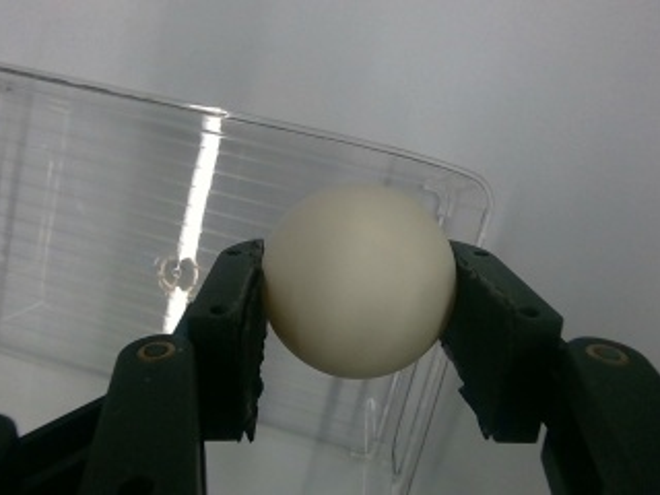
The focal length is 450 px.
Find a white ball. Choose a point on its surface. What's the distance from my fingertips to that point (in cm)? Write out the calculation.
Where the fingertips would meet: at (354, 273), depth ≈ 11.2 cm
White ball: at (359, 279), depth ≈ 8.3 cm
Ahead = object depth − fingertip depth = 8.3 − 11.2 = -2.9 cm
Right of the fingertips ≈ -0.2 cm
Down from the fingertips ≈ -0.1 cm
Distance = √(ahead² + right² + down²) = √((-2.9)² + (-0.2)² + (-0.1)²) = 2.9 cm
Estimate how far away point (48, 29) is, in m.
0.229
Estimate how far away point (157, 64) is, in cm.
22.5
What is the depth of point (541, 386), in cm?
7.2
